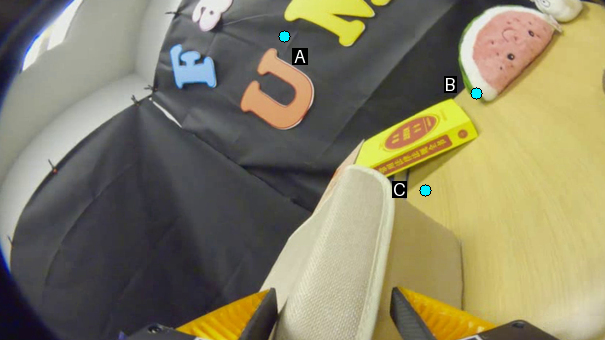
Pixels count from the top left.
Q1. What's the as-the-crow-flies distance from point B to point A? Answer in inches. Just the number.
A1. 27.7

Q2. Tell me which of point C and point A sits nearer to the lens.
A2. point C

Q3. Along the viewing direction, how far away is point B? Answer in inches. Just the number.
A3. 14.3

